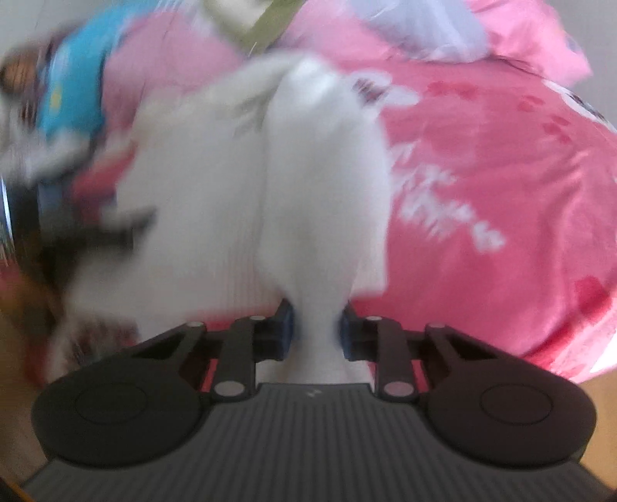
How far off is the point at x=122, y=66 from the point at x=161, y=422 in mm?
about 749 millimetres

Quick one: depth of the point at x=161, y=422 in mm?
about 41 millimetres

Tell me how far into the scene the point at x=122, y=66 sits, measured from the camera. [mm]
about 467 millimetres

